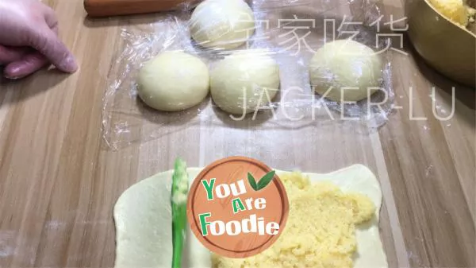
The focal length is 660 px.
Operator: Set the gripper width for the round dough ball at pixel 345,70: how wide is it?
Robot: about 7.0 centimetres
